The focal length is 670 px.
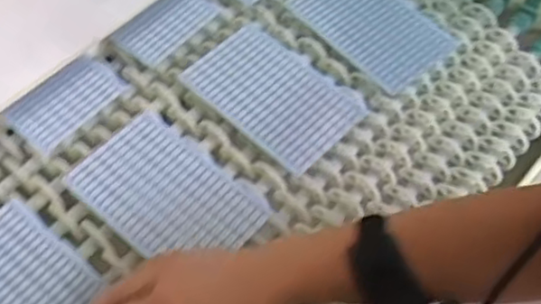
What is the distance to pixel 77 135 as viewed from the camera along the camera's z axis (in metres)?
0.656

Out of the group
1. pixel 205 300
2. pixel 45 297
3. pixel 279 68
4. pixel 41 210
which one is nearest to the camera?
pixel 205 300

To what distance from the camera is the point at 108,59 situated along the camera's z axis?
70.0cm

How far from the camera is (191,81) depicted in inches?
26.38

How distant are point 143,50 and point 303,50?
0.165 m

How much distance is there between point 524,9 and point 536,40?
0.043 m

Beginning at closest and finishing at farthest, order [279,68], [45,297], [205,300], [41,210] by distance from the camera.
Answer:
[205,300]
[45,297]
[41,210]
[279,68]

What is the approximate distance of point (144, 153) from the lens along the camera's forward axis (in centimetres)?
62.5

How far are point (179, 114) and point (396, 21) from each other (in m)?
0.247

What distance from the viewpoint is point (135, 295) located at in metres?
0.470

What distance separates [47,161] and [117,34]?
0.503 feet

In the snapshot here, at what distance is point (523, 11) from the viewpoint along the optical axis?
721 millimetres

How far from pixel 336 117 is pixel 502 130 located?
164 millimetres

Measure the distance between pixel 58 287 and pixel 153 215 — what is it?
96 millimetres

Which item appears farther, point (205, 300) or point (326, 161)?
point (326, 161)

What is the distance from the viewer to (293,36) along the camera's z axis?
0.706 m

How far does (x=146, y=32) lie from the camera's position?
0.700m

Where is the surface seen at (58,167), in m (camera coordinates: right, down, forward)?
(-0.193, 0.014, 0.623)

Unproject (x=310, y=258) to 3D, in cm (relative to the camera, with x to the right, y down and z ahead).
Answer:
(2.7, 7.3, 46.1)

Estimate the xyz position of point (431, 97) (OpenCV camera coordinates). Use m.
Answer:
(0.162, -0.054, 0.671)

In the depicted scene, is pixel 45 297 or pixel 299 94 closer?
pixel 45 297

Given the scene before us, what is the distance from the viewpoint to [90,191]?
0.601 m

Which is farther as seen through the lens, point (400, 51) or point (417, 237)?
point (400, 51)
